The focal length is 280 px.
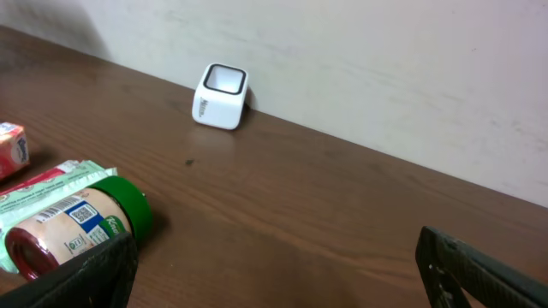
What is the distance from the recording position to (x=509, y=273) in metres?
0.063

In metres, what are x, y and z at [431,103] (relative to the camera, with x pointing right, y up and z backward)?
(0.307, 0.095, -0.528)

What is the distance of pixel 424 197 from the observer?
479mm

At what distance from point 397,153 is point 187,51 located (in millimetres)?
499

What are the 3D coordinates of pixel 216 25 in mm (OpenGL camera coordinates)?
(-111, 255, -553)

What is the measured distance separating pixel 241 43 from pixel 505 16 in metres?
0.455

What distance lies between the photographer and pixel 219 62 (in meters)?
0.586

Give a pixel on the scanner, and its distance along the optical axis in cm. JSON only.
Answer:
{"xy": [221, 97], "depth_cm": 47.4}

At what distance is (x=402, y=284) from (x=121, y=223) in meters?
0.293

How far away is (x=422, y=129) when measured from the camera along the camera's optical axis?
1.820ft

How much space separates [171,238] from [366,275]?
0.704 feet

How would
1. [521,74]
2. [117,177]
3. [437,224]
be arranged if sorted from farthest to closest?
[521,74] → [437,224] → [117,177]

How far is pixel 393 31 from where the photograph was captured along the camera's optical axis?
0.489m

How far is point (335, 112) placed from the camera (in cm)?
57.9

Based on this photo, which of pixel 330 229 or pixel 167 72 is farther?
pixel 167 72

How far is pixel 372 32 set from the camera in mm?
498

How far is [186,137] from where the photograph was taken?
0.454 metres

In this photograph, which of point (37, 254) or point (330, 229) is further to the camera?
point (330, 229)
